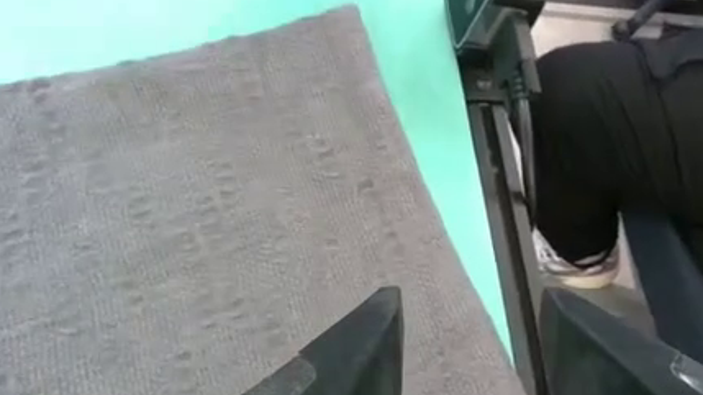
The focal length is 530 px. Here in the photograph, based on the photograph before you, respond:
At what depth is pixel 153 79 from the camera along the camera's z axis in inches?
9.21

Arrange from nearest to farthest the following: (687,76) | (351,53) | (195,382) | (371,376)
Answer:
(371,376) < (195,382) < (351,53) < (687,76)

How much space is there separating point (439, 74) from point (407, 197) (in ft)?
0.230

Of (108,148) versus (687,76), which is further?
(687,76)

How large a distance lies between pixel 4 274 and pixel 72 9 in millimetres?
115

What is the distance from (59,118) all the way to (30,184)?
2.9 centimetres

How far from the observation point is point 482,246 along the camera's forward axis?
21.6 cm

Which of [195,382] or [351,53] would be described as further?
[351,53]

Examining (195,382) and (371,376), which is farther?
(195,382)

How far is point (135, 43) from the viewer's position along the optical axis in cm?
23.8

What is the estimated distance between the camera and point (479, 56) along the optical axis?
0.249 metres

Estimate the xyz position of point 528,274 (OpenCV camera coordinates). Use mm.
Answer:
(74, 32, 214)

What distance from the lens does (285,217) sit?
0.697ft

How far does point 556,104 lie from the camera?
1.654 ft

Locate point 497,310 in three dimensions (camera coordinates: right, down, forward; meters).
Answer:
(0.058, 0.045, 0.204)

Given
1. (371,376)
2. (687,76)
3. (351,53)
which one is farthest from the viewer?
(687,76)

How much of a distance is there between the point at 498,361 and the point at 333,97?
13.3cm

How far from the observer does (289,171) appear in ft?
0.729

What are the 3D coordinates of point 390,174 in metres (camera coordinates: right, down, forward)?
(0.017, -0.010, 0.227)

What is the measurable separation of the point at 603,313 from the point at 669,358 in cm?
1.8

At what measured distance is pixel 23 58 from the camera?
228 millimetres

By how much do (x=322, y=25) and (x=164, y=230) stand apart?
12.2cm

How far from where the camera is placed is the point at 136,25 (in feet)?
0.796
